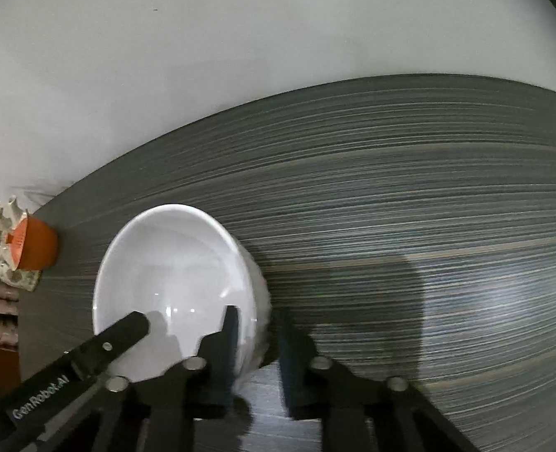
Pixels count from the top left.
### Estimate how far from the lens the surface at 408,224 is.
The camera is 13.4 cm from the surface at 408,224.

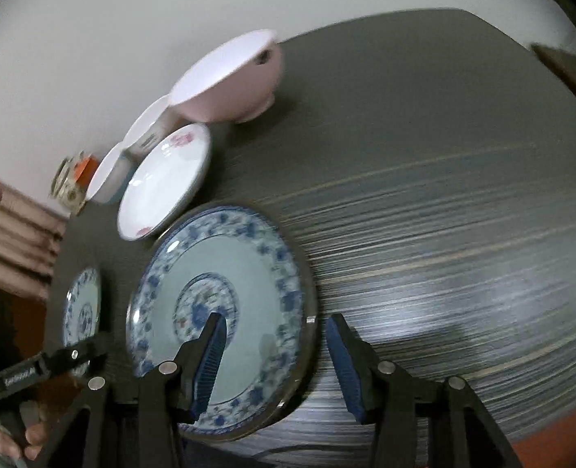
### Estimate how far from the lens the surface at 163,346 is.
The camera is 18.9 cm from the surface at 163,346.

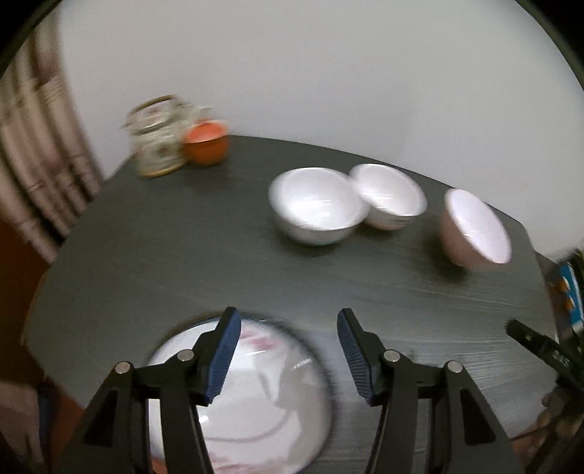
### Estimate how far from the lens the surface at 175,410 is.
The camera is 4.6 cm from the surface at 175,410.

